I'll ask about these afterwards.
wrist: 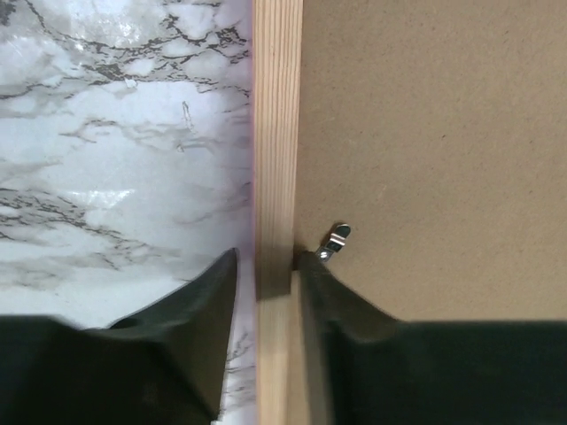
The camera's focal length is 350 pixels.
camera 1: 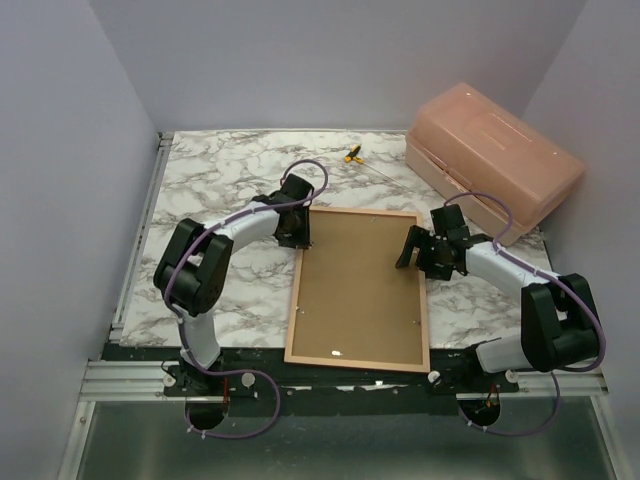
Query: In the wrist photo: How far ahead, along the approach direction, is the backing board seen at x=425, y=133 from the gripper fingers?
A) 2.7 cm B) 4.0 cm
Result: B
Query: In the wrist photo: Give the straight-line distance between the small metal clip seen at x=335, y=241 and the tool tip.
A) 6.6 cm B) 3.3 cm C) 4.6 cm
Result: B
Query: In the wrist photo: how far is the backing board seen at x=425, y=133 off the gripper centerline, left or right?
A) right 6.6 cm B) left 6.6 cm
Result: A
